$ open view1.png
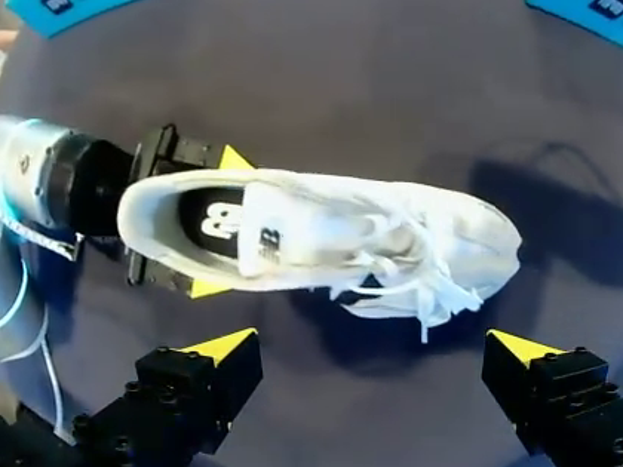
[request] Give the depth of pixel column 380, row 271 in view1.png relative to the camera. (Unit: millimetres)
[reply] 177
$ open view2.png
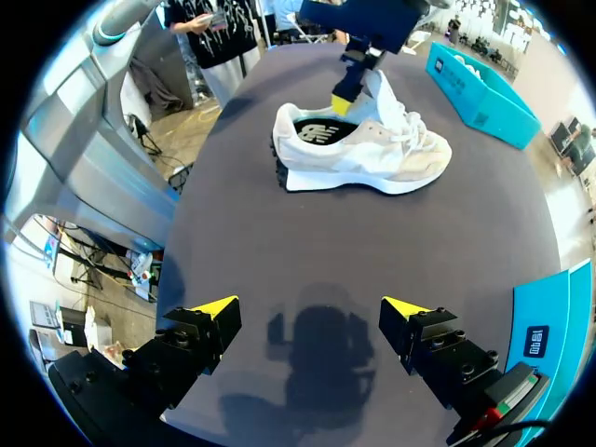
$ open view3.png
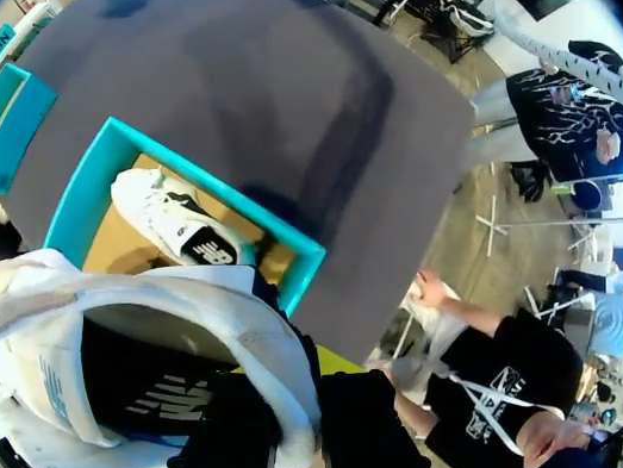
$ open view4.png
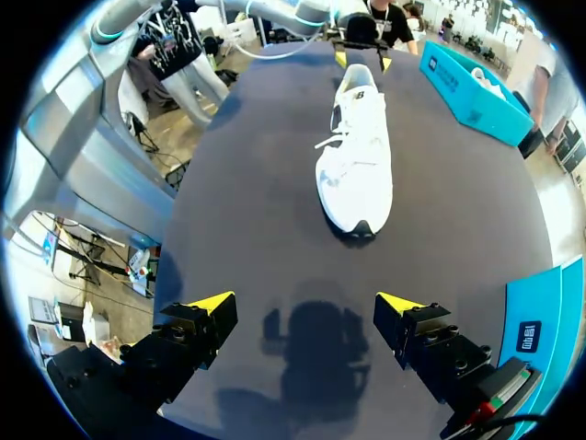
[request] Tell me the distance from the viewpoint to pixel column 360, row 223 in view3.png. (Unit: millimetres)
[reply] 474
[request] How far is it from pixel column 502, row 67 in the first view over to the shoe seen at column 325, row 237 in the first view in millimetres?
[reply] 271
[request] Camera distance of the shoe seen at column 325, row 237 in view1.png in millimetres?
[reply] 175
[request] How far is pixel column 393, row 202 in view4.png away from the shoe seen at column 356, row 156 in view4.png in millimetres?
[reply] 104
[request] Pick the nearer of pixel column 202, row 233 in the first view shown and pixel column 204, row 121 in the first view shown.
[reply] pixel column 202, row 233 in the first view shown
